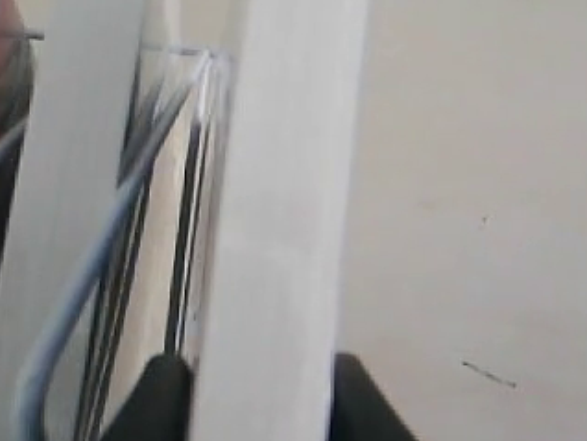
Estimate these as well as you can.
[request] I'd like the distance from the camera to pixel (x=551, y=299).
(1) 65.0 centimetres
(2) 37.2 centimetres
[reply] (2) 37.2 centimetres
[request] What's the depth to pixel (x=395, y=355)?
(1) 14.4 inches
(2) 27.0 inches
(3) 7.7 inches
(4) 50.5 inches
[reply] (1) 14.4 inches
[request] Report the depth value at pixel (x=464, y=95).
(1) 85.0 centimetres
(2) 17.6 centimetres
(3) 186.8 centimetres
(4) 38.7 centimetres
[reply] (4) 38.7 centimetres
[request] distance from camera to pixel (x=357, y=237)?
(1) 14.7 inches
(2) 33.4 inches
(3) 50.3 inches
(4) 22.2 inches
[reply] (1) 14.7 inches
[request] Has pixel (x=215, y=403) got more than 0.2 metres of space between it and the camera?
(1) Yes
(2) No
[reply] (2) No
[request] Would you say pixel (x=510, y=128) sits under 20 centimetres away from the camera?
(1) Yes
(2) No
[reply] (2) No
